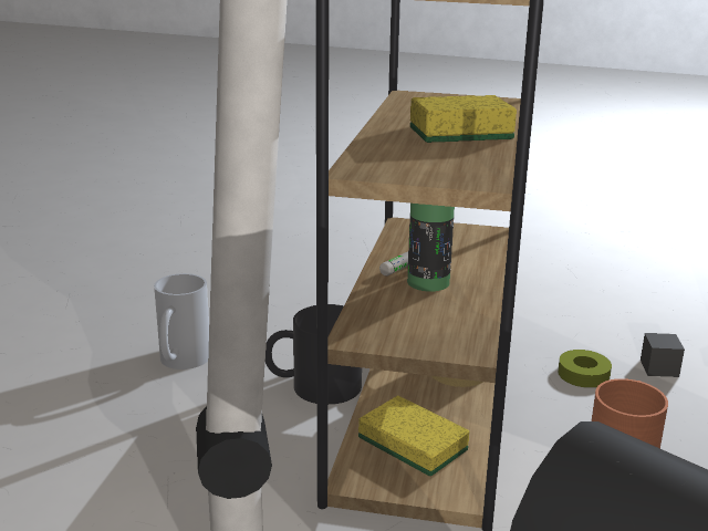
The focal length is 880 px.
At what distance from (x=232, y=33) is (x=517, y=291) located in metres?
0.908

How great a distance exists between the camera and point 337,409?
3.543 feet

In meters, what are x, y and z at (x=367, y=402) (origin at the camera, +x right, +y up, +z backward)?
(0.017, -0.166, -1.067)

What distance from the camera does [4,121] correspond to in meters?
2.307

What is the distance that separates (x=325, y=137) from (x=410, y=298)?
0.835 ft

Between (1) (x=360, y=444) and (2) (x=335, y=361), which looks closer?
(2) (x=335, y=361)

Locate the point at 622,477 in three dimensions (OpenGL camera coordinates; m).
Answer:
(0.089, -0.070, -0.289)

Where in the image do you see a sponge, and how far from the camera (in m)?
[414, 435], 0.958 m

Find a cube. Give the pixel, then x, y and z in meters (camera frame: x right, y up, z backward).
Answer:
(662, 354), at (0.407, -0.118, -1.148)

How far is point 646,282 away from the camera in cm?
143.8

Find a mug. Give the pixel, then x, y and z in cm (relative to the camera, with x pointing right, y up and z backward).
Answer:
(183,320), at (-21.9, -7.0, -113.6)

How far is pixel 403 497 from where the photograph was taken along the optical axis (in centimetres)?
90.3

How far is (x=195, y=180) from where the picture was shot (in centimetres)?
188.5

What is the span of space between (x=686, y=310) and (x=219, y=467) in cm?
90.2

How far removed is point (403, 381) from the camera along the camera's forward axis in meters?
1.113

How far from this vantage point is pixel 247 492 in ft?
2.336

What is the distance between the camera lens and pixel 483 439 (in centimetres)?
99.7

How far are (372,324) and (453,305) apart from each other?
0.320 feet

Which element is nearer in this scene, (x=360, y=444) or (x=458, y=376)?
(x=458, y=376)
